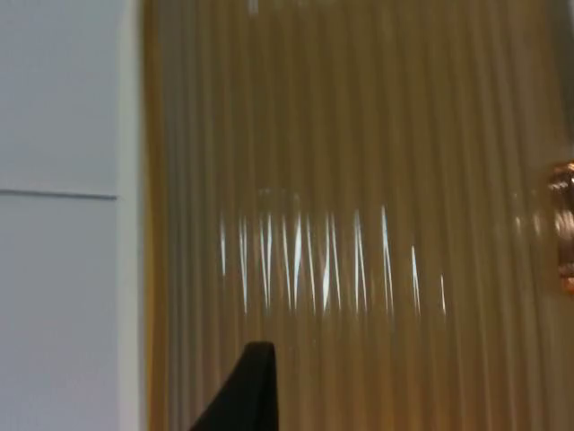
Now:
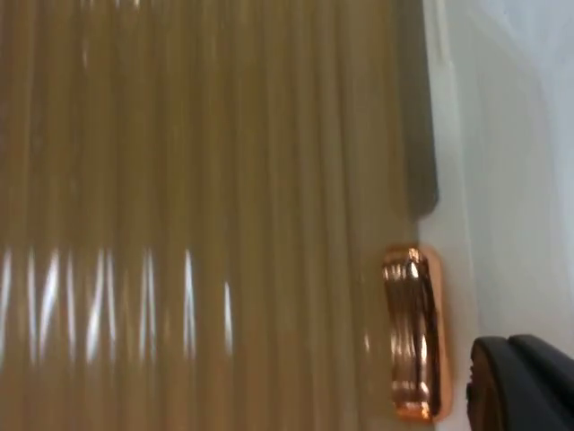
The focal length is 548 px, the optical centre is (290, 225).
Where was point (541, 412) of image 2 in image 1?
on the gripper
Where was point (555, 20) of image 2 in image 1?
out of view
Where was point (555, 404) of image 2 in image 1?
on the gripper
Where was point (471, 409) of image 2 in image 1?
on the gripper
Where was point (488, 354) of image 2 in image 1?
on the gripper
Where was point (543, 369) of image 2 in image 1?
on the gripper
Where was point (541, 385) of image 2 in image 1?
on the gripper
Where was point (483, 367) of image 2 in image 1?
on the gripper
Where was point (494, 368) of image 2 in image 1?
on the gripper
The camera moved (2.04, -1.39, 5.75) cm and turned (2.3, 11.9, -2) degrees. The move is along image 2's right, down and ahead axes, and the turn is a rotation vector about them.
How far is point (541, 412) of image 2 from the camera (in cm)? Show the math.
Same point in image 1: it moves with the camera, so can't triangulate
Depth by eye ≈ 8.3 cm
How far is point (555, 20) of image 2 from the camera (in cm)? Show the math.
Same point in image 1: out of view, so can't triangulate
Depth by eye ≈ 25.2 cm
